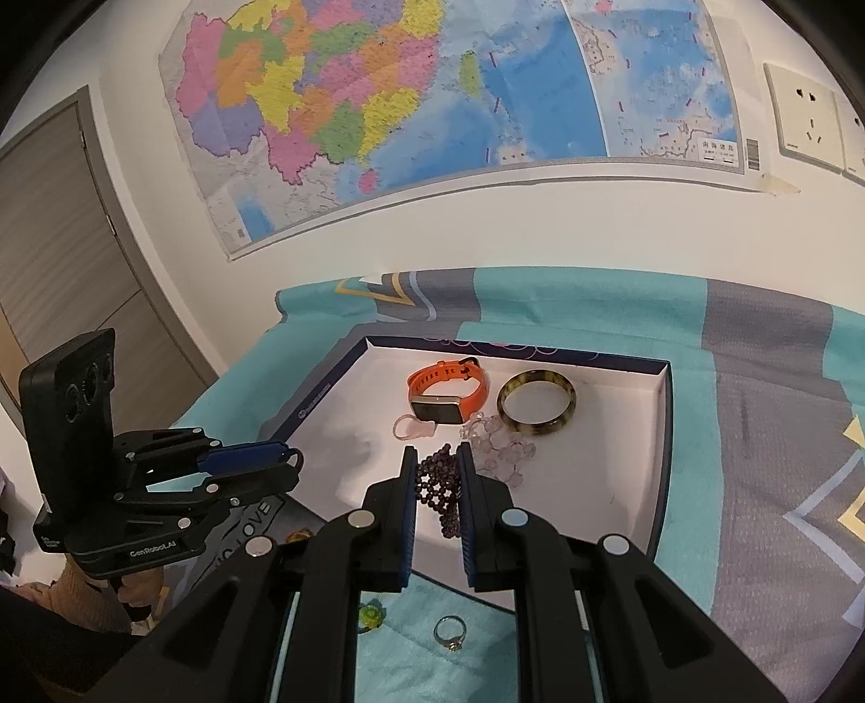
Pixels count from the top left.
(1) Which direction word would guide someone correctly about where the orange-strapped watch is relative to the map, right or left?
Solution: Right
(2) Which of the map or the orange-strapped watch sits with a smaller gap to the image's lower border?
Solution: The orange-strapped watch
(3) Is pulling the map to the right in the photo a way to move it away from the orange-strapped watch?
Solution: No
